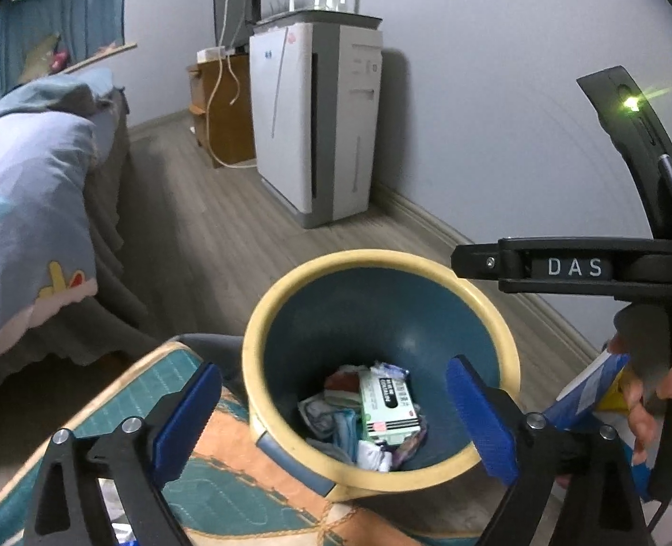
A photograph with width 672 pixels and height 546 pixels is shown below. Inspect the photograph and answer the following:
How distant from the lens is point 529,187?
0.50m

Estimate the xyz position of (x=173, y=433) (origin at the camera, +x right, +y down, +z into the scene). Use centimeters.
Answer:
(-4.8, 4.7, 6.7)

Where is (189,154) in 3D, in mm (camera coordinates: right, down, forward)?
(-792, -648, 1353)

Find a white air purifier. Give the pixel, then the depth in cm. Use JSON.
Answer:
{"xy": [316, 125], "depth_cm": 64.2}

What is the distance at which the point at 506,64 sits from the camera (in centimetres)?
40.7

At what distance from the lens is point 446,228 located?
2.437ft

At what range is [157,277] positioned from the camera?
66.8cm

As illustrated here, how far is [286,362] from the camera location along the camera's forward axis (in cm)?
31.9

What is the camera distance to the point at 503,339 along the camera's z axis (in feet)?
0.83

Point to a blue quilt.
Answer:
[17, 216]

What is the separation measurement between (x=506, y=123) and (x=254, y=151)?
106.3 cm

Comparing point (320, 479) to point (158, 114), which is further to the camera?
point (158, 114)

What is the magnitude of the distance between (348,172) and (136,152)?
163.4cm

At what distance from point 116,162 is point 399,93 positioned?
102.6 cm

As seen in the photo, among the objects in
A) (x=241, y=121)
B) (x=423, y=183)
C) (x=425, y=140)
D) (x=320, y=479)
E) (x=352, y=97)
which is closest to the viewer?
(x=320, y=479)

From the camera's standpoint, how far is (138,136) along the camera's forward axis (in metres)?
1.85

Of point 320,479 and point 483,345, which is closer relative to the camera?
point 320,479

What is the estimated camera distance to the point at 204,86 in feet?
3.03

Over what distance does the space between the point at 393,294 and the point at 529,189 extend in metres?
0.42
